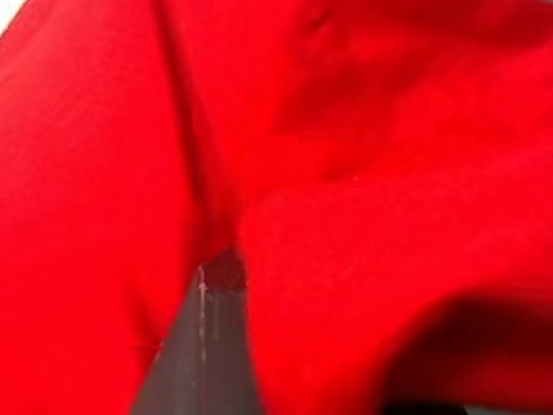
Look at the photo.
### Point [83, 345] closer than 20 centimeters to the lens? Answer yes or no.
Yes.

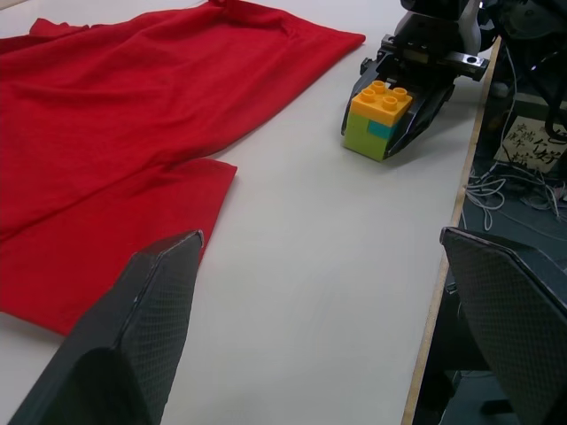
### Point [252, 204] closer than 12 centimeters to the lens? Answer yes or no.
No.

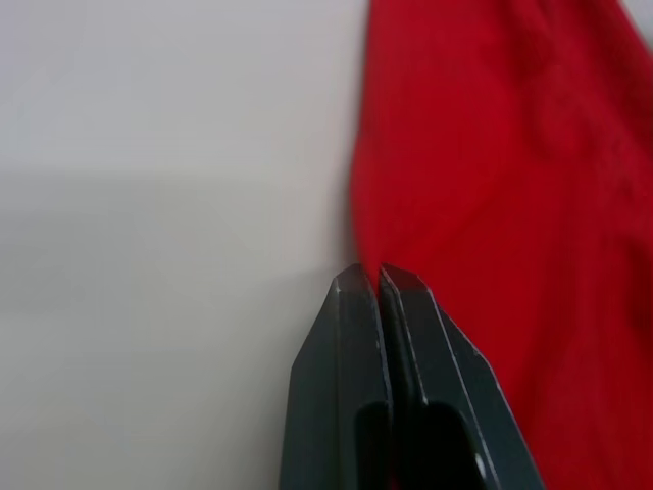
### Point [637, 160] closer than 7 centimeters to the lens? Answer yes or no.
No.

